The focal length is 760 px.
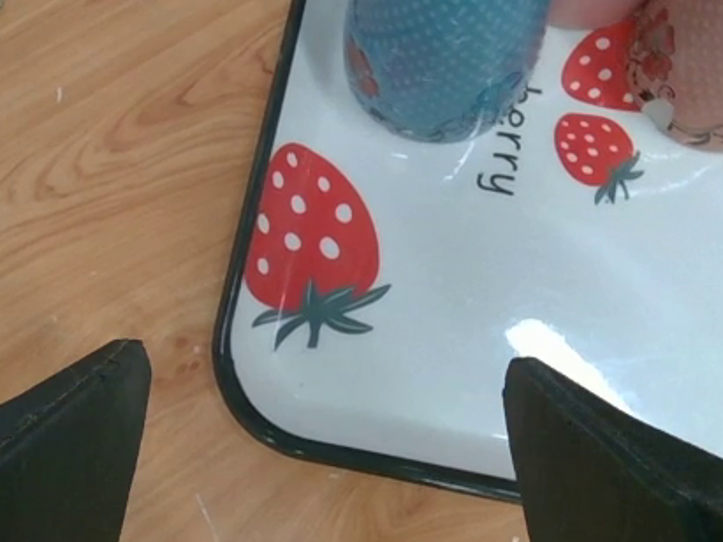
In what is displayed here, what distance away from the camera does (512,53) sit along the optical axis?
0.279 m

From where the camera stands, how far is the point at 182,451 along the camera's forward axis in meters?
0.310

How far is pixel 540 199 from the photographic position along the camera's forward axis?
331 millimetres

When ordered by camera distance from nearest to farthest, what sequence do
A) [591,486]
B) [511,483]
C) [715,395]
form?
[591,486], [511,483], [715,395]

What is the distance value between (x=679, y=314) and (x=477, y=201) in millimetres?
95

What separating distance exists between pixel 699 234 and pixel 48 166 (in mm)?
285

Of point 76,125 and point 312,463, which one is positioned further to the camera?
point 76,125

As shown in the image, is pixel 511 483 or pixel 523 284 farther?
pixel 523 284

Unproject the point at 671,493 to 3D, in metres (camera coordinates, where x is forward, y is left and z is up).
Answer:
(0.081, -0.032, -0.023)

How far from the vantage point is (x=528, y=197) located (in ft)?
1.084

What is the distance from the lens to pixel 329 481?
1.012ft

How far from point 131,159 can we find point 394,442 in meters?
0.169

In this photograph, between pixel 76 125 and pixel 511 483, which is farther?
pixel 76 125

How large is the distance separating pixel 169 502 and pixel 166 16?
0.218m

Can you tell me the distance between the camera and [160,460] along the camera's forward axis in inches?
12.15

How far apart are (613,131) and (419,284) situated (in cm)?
11.0

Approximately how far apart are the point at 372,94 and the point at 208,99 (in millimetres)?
78

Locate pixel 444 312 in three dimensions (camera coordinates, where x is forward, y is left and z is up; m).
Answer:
(0.319, -0.034, -0.017)

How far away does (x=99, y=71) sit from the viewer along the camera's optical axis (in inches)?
13.52

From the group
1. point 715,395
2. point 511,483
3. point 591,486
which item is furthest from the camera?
point 715,395

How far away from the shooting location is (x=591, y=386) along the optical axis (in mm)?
314

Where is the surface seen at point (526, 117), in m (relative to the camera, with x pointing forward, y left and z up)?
(0.338, -0.072, 0.068)

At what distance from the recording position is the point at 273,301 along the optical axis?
1.039 feet
